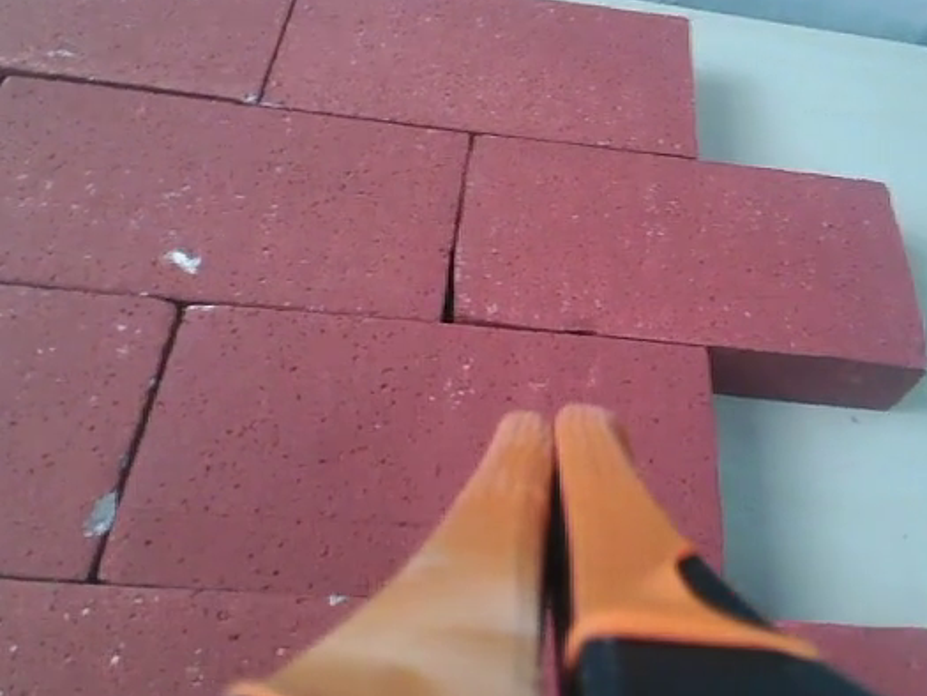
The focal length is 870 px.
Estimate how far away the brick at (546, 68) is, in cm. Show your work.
Physical size ≈ 23.2 cm
Edge pixels: (286, 35), (692, 88)
Size in the image = √((692 - 286)² + (88 - 35)²) = 409 px
Distance = focal length · physical size / size in the image = 870 · 23.2 / 409 = 49.3 cm
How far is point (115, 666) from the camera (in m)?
0.30
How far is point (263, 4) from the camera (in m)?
0.50
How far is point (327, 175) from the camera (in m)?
0.44
